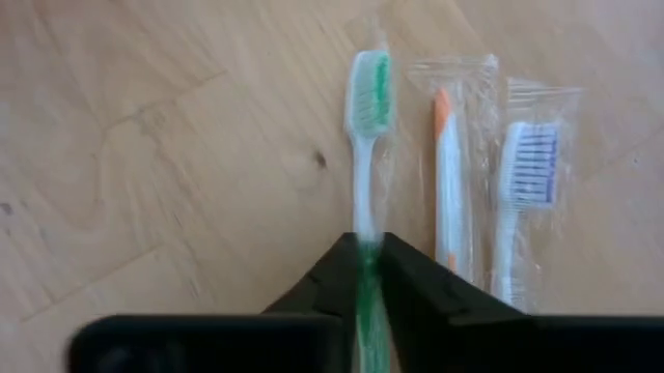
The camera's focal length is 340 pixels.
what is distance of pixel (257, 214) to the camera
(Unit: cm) Approximately 10.9cm.
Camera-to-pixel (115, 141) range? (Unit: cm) Approximately 11.1cm.
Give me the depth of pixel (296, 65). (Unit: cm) Approximately 12.0cm.
